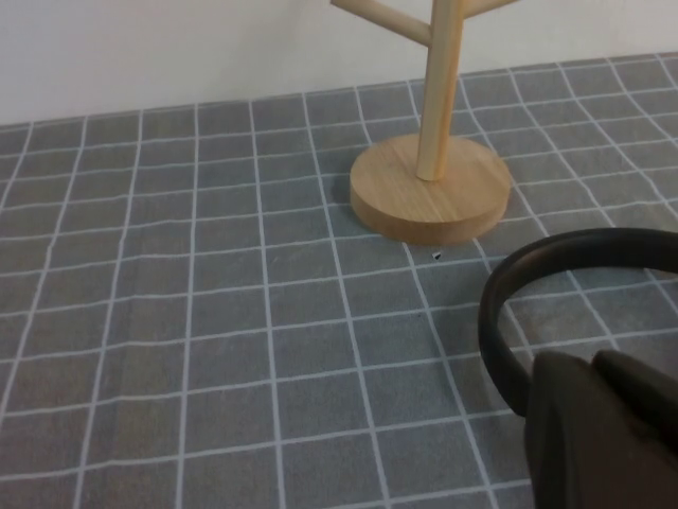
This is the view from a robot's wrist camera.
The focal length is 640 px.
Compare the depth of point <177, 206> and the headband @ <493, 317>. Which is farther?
Point <177, 206> is further away.
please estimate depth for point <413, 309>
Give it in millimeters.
424 millimeters from the camera.
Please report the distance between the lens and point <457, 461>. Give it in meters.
It's about 0.340 meters away.
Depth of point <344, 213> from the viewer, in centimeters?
50.5 centimeters or so.
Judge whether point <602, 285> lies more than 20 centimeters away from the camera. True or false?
true
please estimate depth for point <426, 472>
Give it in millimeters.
Depth: 336 millimeters.
